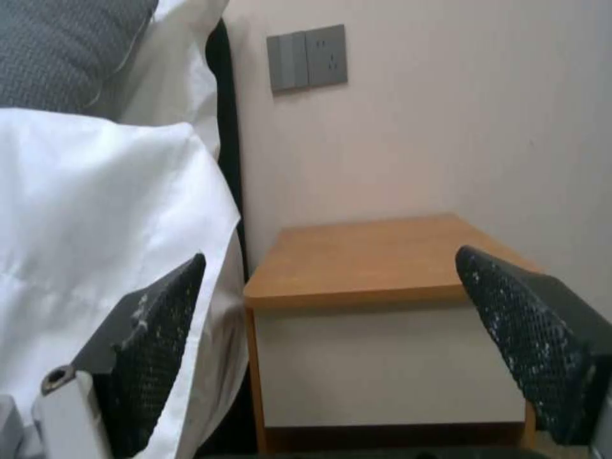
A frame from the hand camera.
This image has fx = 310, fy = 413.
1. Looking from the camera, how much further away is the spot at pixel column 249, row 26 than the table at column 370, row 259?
17.8 cm behind.
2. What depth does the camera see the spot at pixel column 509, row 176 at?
Its depth is about 69.3 cm.
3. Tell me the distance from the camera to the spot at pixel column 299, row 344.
44.7 cm, roughly.
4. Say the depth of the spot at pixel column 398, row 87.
Roughly 68.3 cm.
